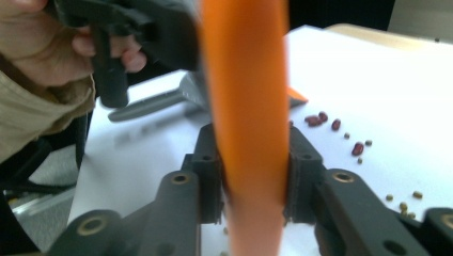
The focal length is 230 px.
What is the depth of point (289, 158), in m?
0.079
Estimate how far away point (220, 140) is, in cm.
7.9
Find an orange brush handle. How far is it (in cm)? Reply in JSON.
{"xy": [244, 24], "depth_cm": 6.1}
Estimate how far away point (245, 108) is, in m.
0.071
